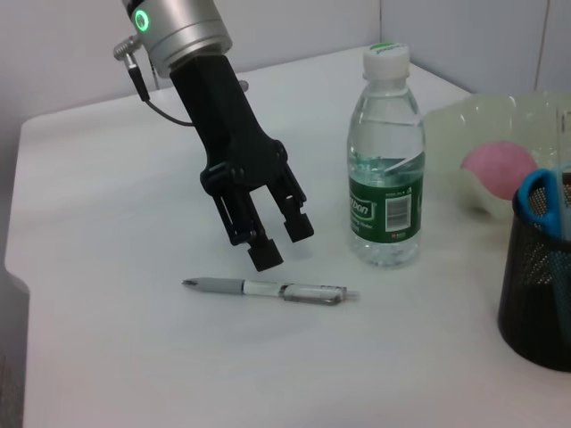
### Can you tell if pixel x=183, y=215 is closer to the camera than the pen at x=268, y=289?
no

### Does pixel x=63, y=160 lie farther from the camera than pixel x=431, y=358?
yes

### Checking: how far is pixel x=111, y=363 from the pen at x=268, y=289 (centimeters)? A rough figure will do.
13 cm

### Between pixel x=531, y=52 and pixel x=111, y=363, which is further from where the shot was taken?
pixel x=531, y=52

